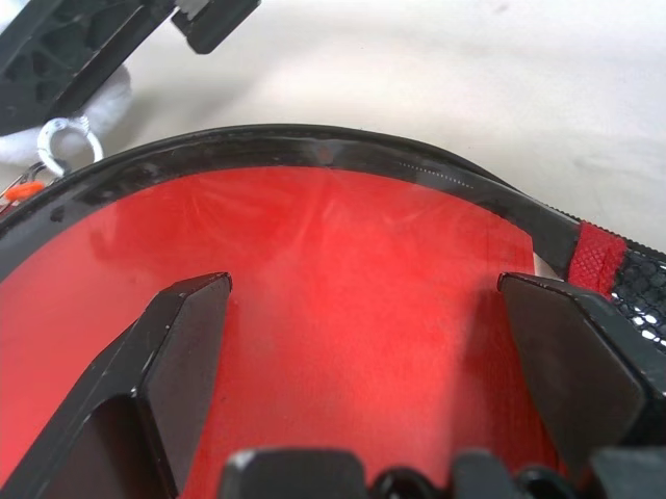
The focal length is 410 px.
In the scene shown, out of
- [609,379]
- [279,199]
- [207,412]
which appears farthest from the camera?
[279,199]

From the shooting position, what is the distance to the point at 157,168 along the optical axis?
0.430 feet

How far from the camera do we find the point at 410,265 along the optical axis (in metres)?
0.109

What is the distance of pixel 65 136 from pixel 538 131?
0.549ft

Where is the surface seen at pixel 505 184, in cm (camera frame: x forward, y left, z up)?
(12.5, -5.3, 2.2)

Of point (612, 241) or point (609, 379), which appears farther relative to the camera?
point (612, 241)

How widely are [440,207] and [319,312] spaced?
0.046 metres

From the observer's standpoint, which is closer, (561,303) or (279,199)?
(561,303)

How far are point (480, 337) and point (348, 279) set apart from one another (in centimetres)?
3.5

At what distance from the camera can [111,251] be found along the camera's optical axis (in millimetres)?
119

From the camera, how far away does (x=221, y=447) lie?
0.086 m

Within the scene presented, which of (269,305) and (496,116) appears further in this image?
(496,116)

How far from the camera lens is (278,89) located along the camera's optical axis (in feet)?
0.587

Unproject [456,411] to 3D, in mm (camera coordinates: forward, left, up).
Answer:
(89, -27, -34)

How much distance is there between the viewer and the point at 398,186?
0.403 feet

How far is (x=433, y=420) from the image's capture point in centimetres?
8.8

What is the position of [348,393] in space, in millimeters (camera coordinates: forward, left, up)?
(91, -4, -31)

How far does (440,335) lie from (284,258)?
4.6 centimetres

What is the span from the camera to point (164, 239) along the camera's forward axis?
12.0 centimetres

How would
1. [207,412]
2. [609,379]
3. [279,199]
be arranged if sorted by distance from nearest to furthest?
[609,379] < [207,412] < [279,199]

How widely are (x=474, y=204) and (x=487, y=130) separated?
0.184 feet

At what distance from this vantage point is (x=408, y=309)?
4.01 inches

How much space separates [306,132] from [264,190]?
0.025 metres
